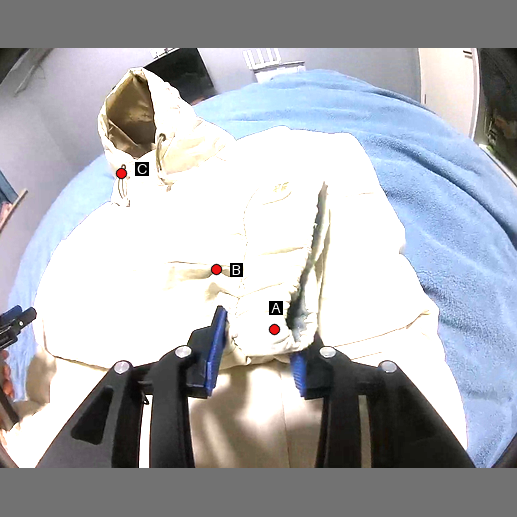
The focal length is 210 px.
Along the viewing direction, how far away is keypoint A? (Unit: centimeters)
Its depth is about 8.5 centimeters.
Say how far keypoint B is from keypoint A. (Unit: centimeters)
About 6.8 centimeters, straight-line.
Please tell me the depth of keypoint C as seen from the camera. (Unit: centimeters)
About 30.5 centimeters from the camera.
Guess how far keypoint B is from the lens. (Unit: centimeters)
I'd say 13.8 centimeters.
